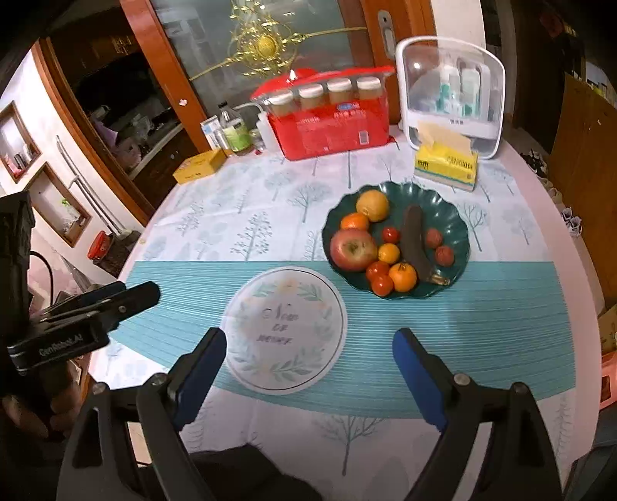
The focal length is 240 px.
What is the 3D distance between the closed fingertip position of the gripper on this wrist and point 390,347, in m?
0.20

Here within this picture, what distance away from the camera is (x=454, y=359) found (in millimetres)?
250

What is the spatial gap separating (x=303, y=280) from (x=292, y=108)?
1.296 ft

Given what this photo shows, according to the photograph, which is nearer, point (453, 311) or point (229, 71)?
point (453, 311)

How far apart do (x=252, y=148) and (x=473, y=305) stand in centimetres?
75.3

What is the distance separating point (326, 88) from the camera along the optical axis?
425mm

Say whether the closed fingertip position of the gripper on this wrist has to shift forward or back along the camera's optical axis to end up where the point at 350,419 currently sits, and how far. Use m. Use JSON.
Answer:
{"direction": "forward", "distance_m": 0.116}

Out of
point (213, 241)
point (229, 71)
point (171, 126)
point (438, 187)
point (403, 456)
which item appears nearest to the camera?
point (403, 456)

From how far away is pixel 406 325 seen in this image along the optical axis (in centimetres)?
29.6

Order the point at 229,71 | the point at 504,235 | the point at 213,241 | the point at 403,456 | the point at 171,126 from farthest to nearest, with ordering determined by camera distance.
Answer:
the point at 171,126
the point at 229,71
the point at 213,241
the point at 504,235
the point at 403,456

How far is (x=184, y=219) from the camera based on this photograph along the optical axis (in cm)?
58.6

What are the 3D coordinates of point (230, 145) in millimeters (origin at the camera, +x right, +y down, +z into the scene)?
(-263, -401, 685)

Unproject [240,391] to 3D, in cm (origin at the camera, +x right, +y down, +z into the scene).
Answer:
(-10.0, 18.4, 29.9)

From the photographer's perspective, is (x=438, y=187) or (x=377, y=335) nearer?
(x=377, y=335)

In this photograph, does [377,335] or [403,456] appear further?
[377,335]

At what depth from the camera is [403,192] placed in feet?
1.34

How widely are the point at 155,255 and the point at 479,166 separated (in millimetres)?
860

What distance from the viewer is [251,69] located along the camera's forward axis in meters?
0.54

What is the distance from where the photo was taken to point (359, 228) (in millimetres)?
359

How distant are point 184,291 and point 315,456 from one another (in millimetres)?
385

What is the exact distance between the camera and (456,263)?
300 mm

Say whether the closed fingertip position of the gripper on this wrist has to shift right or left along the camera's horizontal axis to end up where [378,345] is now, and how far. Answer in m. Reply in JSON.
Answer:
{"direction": "right", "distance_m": 0.092}

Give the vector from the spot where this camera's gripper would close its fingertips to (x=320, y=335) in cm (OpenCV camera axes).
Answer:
(1.5, 6.2, 19.2)

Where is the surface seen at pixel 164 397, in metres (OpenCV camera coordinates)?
(-0.053, 0.048, 0.064)

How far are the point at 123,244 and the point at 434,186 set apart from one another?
1754mm

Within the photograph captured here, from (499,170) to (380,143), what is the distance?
0.32 metres

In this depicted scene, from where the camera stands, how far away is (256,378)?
1.004 ft
